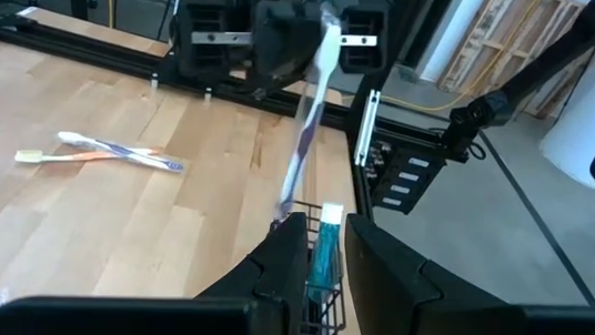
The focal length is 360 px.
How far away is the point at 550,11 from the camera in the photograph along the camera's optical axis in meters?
3.268

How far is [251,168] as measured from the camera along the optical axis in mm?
625

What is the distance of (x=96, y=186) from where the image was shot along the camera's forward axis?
49.7cm

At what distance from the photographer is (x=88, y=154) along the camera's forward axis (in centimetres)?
53.3

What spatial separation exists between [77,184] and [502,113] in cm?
78.4

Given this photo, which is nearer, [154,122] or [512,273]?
[154,122]

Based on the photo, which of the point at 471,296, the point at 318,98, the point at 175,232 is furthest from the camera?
the point at 175,232

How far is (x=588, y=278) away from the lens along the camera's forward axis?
7.054 ft

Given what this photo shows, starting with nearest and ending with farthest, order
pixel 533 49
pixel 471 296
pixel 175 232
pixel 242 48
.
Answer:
pixel 471 296
pixel 242 48
pixel 175 232
pixel 533 49

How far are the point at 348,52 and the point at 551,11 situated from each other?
3911 mm

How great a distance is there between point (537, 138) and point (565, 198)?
0.974 m

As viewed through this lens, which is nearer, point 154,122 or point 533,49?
point 154,122

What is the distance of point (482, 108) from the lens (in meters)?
0.760

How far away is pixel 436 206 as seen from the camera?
225.8 cm

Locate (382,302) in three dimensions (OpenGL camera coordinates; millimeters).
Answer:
(17, -28, -74)

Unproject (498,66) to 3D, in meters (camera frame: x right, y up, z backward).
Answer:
(2.007, 1.014, -3.589)

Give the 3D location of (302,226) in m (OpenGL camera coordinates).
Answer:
(0.001, -0.016, -0.095)

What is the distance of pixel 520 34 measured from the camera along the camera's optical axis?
3.410 metres

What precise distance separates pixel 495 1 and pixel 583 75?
1122 millimetres

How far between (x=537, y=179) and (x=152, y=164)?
3.232 meters

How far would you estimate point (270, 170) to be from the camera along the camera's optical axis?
2.083ft

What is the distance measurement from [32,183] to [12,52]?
361 millimetres
